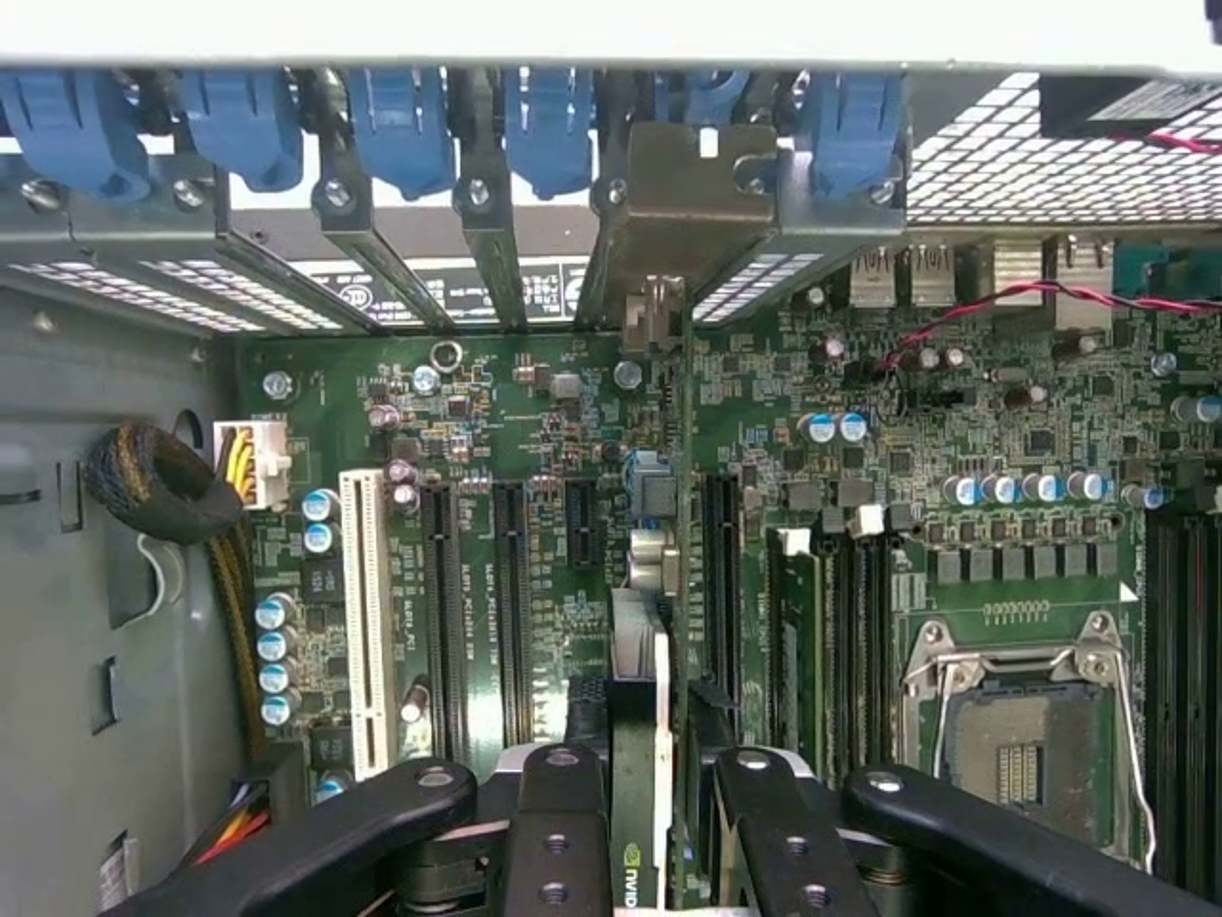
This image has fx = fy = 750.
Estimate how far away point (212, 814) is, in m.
0.20
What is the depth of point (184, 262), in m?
0.12
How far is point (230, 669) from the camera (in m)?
0.21
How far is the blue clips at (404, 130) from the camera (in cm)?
9.9
